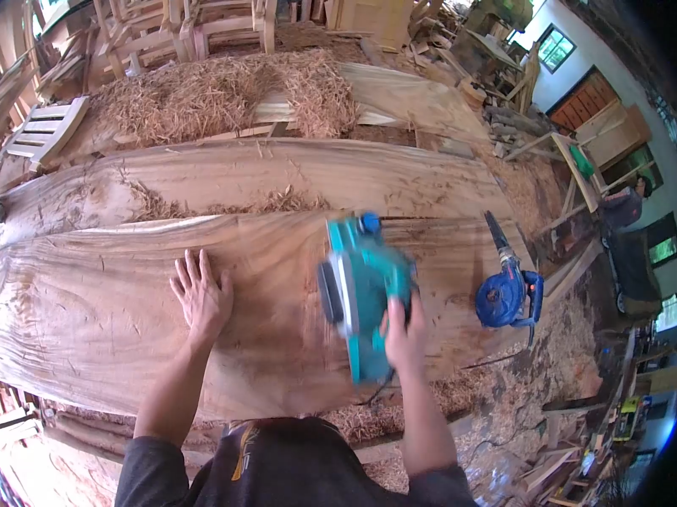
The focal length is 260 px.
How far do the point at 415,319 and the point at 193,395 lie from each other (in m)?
0.374

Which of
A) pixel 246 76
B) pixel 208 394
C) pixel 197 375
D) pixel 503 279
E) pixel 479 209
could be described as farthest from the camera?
pixel 479 209

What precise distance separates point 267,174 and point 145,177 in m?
0.340

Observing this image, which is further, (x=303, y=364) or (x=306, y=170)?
(x=306, y=170)

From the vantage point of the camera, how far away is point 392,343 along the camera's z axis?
0.362 metres

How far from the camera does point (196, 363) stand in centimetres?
35.0

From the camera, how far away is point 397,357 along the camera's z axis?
0.359 metres

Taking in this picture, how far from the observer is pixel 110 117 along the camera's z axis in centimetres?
53.6

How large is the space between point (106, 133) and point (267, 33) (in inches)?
39.82

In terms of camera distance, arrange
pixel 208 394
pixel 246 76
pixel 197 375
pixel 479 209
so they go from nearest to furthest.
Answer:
pixel 197 375, pixel 208 394, pixel 246 76, pixel 479 209

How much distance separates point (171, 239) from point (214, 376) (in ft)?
0.975

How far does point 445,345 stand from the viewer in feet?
1.953

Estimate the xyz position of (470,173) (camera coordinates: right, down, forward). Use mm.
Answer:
(501, -299, 854)

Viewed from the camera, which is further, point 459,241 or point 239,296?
point 459,241

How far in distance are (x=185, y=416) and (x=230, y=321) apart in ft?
0.675

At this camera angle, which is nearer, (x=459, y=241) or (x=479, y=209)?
(x=459, y=241)

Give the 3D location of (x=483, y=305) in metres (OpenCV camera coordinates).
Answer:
(0.396, 0.136, 0.619)

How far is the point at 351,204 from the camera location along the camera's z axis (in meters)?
0.654

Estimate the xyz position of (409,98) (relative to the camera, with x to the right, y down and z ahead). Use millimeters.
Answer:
(304, -631, 901)

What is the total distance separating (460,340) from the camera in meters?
0.618

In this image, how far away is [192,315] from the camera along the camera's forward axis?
0.413 m

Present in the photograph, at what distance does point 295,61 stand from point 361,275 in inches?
35.34

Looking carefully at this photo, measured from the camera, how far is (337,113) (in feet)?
2.432
